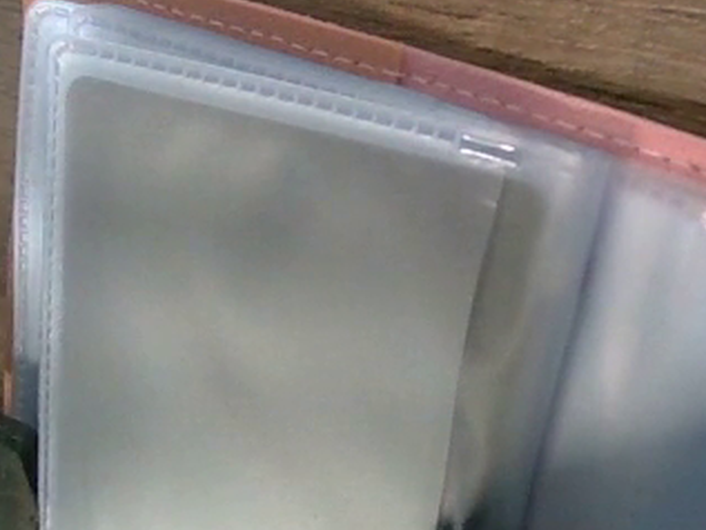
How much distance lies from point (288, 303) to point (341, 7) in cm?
3.4

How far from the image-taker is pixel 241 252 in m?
0.097

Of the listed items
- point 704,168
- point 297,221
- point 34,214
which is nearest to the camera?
point 704,168

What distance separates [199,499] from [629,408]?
0.055 m

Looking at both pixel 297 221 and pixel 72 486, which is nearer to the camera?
pixel 297 221

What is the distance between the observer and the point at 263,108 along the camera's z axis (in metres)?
0.092

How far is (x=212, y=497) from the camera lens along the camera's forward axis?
4.16 inches

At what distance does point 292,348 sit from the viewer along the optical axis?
9.6cm

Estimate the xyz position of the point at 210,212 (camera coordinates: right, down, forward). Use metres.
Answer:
(-0.015, -0.006, 0.098)

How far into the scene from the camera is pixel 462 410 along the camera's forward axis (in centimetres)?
8.6

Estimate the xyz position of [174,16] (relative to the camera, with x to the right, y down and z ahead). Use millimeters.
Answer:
(-21, -30, 109)

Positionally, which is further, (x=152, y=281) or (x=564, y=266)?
(x=152, y=281)

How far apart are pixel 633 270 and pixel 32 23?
7.7cm

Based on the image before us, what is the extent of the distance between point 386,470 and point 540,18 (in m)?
0.049

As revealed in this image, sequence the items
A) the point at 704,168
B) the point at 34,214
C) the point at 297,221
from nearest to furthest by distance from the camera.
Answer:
the point at 704,168 < the point at 297,221 < the point at 34,214

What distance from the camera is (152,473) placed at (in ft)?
0.362

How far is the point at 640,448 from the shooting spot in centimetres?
7.7

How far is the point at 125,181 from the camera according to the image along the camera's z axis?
104 mm

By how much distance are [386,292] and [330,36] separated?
0.100ft

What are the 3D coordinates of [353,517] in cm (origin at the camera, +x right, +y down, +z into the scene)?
(0.0, 2.8, 9.6)

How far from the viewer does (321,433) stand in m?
0.096

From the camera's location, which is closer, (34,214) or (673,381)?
(673,381)

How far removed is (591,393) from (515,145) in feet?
0.079
